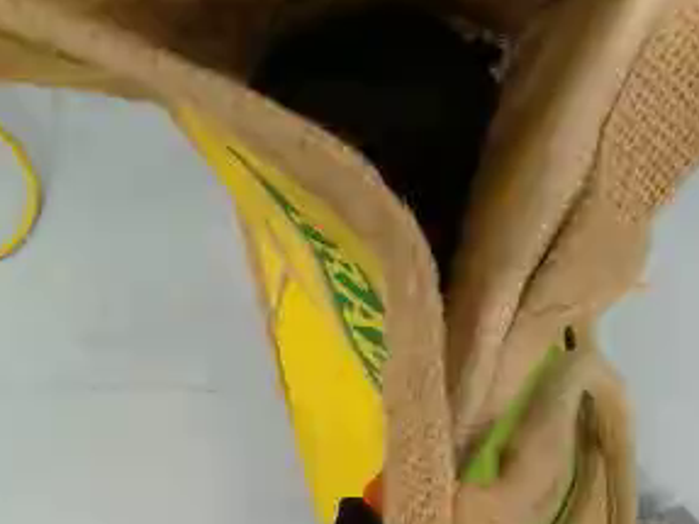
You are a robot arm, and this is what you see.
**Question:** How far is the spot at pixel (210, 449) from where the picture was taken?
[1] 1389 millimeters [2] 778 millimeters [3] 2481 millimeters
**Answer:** 2

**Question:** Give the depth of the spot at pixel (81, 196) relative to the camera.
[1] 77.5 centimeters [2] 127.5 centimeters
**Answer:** 1

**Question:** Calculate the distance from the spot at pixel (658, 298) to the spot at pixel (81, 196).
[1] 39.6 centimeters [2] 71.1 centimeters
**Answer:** 2

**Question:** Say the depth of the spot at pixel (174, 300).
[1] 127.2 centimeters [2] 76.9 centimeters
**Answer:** 2

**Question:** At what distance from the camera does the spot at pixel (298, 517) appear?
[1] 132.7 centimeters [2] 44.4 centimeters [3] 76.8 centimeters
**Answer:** 3

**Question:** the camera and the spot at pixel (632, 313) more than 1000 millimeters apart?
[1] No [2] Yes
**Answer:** 1

